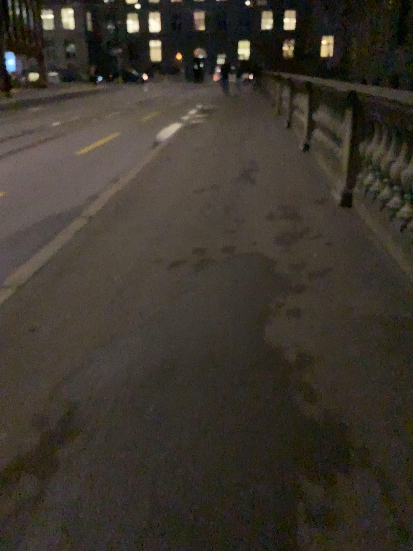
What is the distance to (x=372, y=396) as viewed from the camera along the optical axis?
1.94 metres

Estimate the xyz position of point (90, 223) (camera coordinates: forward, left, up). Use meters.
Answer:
(4.49, 1.12, 0.44)

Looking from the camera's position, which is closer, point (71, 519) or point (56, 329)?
point (71, 519)

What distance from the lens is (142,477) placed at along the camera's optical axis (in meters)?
1.60

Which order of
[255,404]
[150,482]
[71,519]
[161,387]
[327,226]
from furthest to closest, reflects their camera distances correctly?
[327,226] > [161,387] > [255,404] > [150,482] > [71,519]

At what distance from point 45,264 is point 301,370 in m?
2.22

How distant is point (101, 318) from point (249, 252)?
1371 mm

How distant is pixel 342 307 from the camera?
2.66 m

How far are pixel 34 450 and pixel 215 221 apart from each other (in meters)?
2.92

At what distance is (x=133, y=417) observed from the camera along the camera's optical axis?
74.4 inches

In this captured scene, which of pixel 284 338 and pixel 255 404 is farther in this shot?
pixel 284 338

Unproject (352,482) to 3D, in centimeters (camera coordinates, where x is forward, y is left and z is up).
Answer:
(155, -49, -71)

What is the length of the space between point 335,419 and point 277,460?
12.8 inches

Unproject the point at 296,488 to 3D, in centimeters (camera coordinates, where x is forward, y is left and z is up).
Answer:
(153, -30, -73)

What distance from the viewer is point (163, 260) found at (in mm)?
3490

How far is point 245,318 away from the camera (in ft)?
8.56

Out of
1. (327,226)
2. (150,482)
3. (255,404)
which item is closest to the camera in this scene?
(150,482)

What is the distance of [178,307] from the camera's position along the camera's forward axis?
2766mm

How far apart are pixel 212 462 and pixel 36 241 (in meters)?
3.20

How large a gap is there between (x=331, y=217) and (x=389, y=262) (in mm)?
1144

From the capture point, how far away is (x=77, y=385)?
6.91 feet

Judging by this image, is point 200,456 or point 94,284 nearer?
point 200,456

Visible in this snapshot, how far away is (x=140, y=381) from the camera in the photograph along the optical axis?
2.12m
